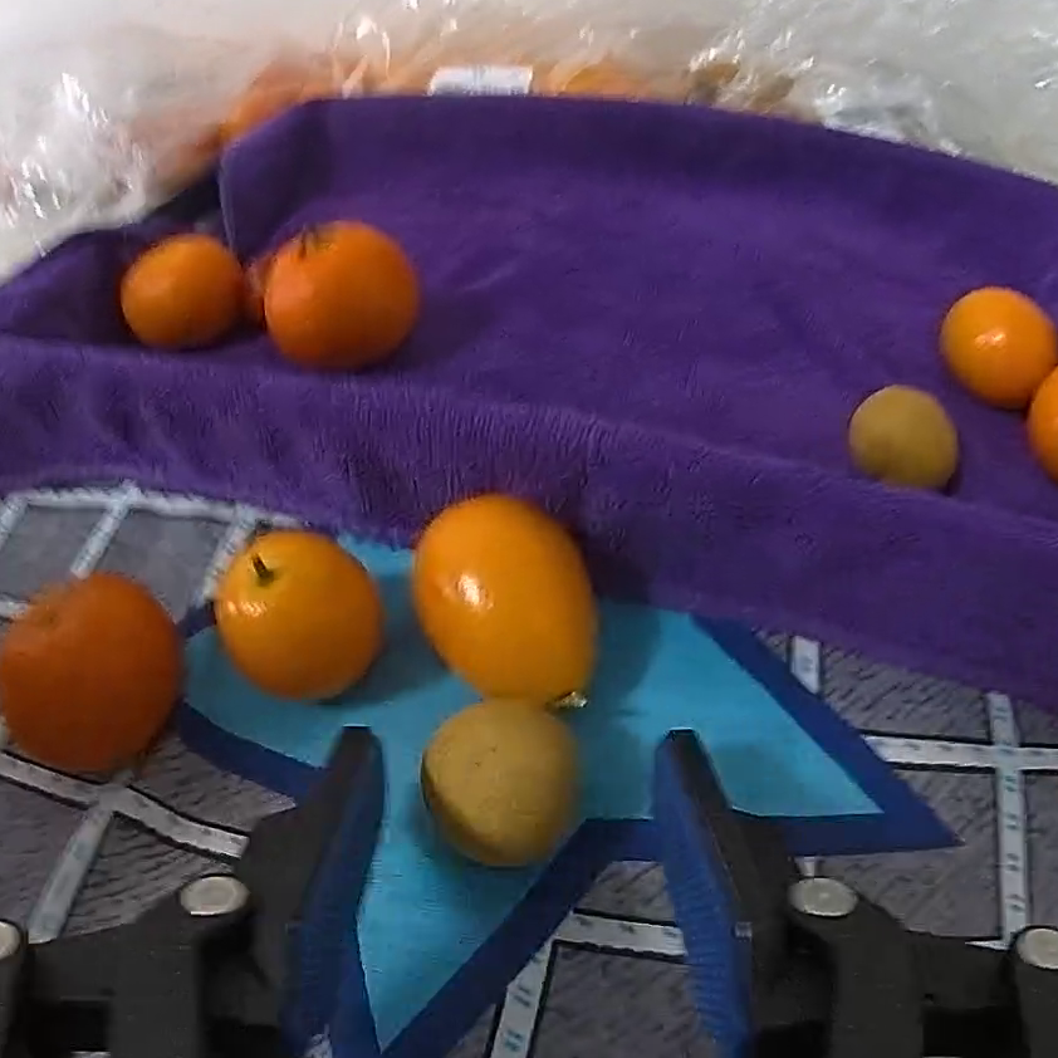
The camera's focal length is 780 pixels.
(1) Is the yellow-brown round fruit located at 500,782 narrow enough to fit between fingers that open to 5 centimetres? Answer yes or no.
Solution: yes
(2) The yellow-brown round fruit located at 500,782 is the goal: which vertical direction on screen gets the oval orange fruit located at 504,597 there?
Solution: down
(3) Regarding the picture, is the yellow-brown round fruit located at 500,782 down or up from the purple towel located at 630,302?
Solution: down
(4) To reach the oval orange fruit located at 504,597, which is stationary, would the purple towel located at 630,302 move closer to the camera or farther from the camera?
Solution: closer
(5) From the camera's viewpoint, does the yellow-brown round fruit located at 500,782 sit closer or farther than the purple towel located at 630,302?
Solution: closer
